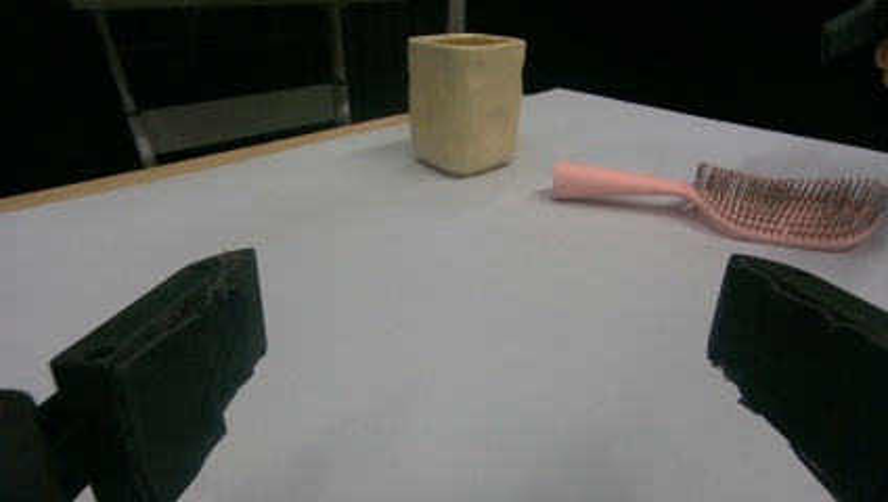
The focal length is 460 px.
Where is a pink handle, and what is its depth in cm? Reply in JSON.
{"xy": [583, 183], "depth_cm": 35.6}
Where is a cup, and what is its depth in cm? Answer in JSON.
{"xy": [468, 65], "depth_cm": 35.7}
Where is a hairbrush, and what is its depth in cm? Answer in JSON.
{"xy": [778, 212], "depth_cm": 33.1}
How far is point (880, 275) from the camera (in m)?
0.286
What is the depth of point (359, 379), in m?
0.206
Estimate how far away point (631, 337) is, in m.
0.232
